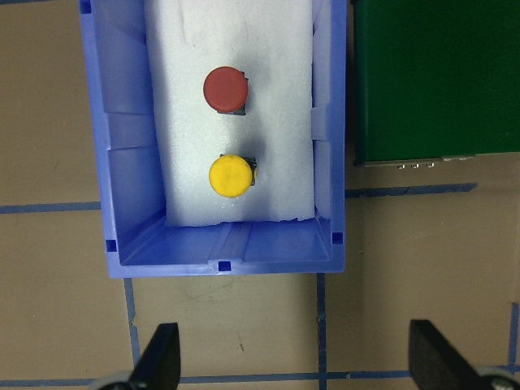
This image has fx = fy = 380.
- distance from fingertips to the yellow button at pixel (231, 176), in cm? Number only.
= 19.8
- distance from fingertips to the bin at pixel (123, 163), in cm? Number only.
= 24.2
- distance from fingertips to the red button at pixel (225, 89), in cm? Number only.
= 21.9
